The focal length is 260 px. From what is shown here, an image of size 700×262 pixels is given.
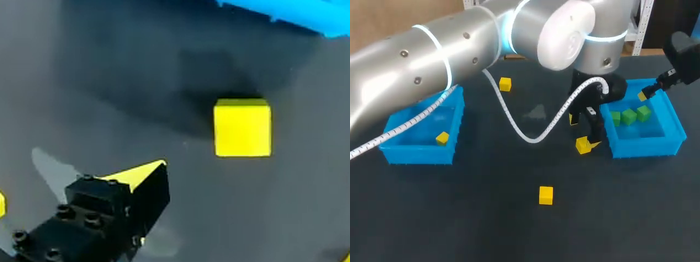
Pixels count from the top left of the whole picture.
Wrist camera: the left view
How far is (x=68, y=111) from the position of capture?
0.672ft

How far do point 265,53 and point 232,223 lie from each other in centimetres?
13.2

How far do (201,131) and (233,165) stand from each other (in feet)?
0.109

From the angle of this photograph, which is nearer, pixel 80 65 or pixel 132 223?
pixel 132 223

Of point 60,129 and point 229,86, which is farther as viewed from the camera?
point 60,129

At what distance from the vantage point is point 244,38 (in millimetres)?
156

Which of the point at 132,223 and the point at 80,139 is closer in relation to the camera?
the point at 132,223

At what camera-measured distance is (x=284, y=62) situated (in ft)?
0.502

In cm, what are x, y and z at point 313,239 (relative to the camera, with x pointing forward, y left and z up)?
(18.4, -10.5, -9.8)

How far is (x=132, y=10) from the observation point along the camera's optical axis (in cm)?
17.0

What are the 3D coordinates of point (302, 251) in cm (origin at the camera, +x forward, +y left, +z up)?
(19.0, -9.8, -11.1)

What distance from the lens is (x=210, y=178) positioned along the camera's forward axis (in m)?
0.187

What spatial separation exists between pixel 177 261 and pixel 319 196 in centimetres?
13.8

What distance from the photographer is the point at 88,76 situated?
0.192 meters

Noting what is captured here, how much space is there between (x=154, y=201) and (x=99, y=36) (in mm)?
131

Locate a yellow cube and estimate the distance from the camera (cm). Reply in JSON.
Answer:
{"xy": [243, 126], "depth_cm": 14.0}

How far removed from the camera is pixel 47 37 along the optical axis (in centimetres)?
19.5

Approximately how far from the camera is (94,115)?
19.8cm
